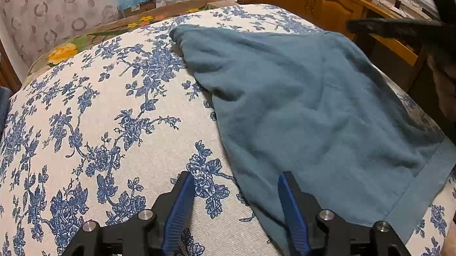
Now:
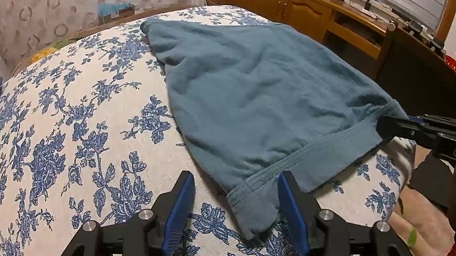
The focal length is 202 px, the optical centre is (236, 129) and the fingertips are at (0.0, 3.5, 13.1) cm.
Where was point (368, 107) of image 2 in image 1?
[432, 148]
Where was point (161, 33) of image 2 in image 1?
[198, 45]
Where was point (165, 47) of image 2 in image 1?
[207, 67]
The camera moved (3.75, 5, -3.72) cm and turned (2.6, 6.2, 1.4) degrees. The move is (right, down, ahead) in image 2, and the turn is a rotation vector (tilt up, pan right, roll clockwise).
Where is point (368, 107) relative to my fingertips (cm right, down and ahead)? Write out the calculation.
Same point in image 1: (432, 148)
Lens distortion: too large to triangulate
Estimated depth ≈ 18.5 cm
Right of the camera ≈ 14.5 cm
Down from the camera ≈ -2.3 cm
Offset = (right, down, depth) − fingertips = (14.5, -2.3, 18.5) − (0.0, 3.5, 13.1) = (14.5, -5.8, 5.4) cm
Is that point where the fingertips would close? no
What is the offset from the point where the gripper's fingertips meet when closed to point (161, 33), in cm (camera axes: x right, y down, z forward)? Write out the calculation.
Same point in image 1: (198, 45)
Lens distortion: too large to triangulate
Estimated depth ≈ 24.1 cm
Right of the camera ≈ -10.3 cm
Down from the camera ≈ -13.2 cm
Offset = (right, down, depth) − fingertips = (-10.3, -13.2, 24.1) − (0.0, 3.5, 13.1) = (-10.3, -16.7, 11.0) cm
Is that point where the fingertips would close? no
